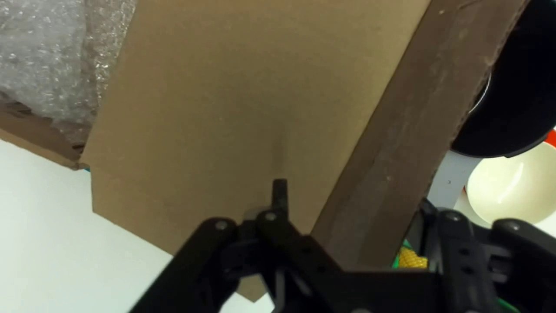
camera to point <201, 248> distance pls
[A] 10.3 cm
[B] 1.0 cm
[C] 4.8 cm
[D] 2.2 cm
A
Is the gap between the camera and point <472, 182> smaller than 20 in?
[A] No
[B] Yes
B
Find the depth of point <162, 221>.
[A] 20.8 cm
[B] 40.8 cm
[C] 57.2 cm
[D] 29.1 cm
A
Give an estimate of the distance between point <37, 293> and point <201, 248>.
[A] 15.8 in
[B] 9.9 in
A
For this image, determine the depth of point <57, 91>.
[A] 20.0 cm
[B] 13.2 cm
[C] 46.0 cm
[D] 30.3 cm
D
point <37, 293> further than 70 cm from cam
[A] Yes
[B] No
B
